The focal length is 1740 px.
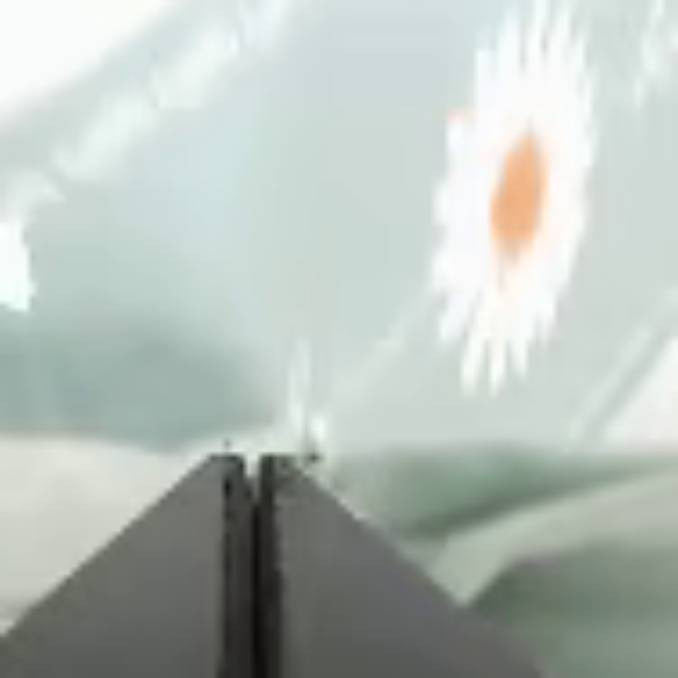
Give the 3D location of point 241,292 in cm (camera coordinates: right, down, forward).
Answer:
(-2.5, -1.2, 44.5)

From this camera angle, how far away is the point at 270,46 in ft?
1.405

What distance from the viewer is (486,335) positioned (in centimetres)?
57.9

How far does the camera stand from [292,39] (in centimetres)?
43.6

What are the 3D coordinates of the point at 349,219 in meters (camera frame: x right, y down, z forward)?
(0.003, -0.033, 0.483)

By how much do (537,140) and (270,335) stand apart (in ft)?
0.513

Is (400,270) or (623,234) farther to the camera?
(623,234)

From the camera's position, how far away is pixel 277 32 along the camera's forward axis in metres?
0.430

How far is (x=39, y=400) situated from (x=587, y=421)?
0.337 metres

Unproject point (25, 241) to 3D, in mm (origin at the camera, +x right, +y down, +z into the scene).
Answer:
(-67, -21, 367)

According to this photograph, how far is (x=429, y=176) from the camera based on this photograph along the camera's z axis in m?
0.518

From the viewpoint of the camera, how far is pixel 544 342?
2.044 feet

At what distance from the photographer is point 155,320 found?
1.363 feet

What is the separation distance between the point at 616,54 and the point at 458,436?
15.2 centimetres

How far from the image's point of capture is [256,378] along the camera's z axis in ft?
1.513

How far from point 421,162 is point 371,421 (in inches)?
3.12

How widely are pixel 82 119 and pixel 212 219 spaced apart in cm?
6.1

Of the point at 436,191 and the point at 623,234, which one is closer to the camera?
the point at 436,191

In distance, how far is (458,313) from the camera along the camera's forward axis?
21.86 inches

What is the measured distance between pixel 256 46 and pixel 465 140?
0.407ft

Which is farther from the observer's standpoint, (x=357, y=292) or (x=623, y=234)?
(x=623, y=234)
